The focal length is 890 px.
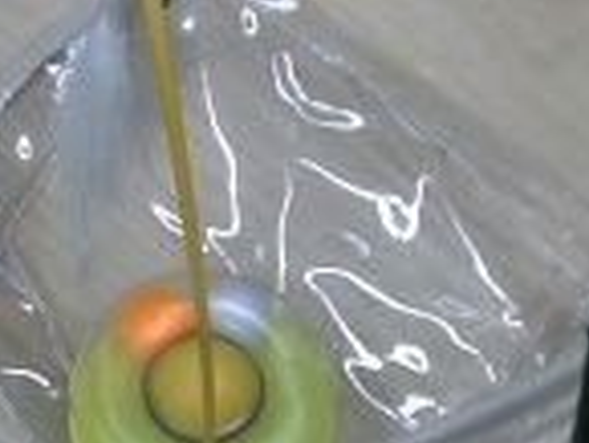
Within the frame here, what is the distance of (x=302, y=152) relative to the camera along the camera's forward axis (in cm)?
36.0

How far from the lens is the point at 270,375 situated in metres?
0.293

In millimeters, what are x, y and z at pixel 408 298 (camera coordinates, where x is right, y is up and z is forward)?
(42, -30, 348)

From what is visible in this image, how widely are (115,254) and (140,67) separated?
0.250ft

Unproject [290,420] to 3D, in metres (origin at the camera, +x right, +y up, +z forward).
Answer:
(-0.002, -0.065, 0.289)

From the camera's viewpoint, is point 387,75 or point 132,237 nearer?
point 132,237

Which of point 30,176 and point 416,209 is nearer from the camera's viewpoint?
point 30,176

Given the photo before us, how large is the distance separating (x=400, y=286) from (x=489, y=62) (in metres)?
0.104

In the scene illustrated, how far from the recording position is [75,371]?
0.966ft

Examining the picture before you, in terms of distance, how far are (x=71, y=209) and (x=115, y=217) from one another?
0.018 m

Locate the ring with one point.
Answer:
[197, 396]

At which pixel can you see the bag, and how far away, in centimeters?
(367, 245), 35.2 centimeters

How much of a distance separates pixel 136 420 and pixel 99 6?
17.6 centimetres

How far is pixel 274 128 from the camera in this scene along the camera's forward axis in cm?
36.1

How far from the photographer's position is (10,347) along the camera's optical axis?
31.7 centimetres

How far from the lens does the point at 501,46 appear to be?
387 mm

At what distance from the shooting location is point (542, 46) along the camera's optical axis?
1.279 feet

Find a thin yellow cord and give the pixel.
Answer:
[168, 99]

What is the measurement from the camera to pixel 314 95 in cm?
36.8
